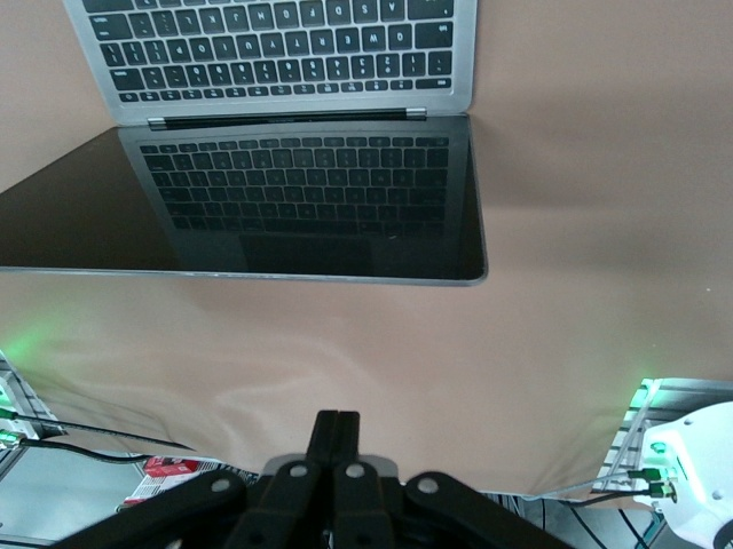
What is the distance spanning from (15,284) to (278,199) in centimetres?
45.9

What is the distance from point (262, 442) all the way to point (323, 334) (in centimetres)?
24.4

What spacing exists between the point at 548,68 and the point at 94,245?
31.8cm

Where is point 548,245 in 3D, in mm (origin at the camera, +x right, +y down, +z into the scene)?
(163, -28, 403)

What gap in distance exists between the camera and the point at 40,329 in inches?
22.22

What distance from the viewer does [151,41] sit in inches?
13.28

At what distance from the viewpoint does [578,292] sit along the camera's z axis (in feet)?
1.401

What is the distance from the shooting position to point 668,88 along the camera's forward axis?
12.49 inches

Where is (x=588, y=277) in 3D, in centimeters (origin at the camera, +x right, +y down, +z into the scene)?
(20.6, 0.1, 41.6)

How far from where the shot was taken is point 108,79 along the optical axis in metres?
0.360

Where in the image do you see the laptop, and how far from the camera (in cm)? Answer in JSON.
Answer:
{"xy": [288, 206], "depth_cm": 25.0}

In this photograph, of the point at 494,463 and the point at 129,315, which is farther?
the point at 494,463

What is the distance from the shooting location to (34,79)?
0.373 metres

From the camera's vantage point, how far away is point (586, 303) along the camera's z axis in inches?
17.08

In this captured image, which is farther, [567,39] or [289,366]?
[289,366]

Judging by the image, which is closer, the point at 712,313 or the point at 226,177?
the point at 226,177

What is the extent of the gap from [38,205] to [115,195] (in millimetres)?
45

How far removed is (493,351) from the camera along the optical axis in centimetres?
48.5
